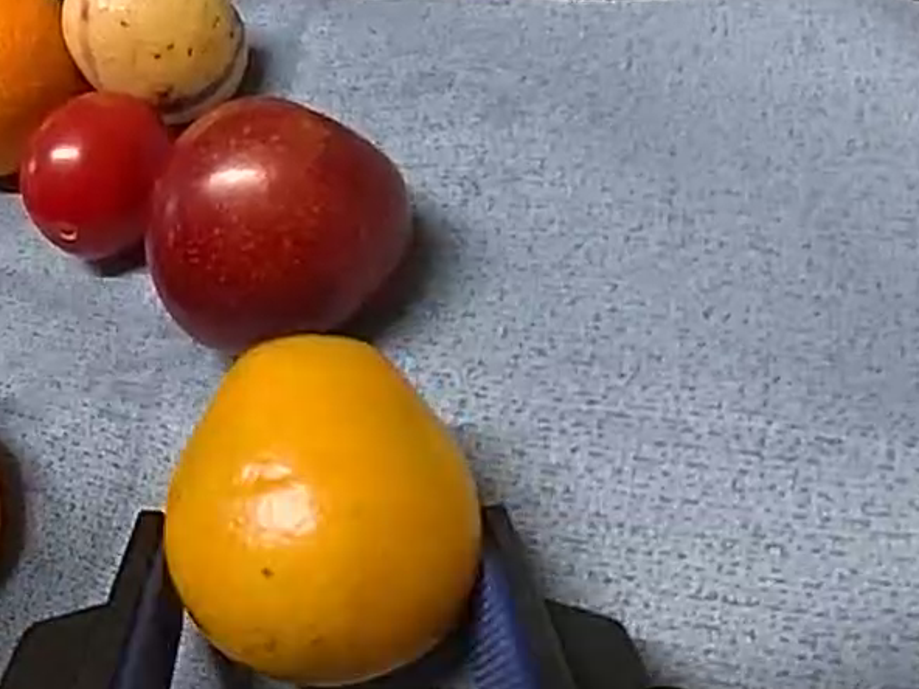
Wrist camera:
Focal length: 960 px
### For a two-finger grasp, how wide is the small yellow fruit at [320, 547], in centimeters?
about 3.6 cm

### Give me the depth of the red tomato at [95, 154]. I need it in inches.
about 6.7 in

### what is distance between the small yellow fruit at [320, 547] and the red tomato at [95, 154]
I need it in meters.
about 0.100 m

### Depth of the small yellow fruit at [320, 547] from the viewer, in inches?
about 3.8 in

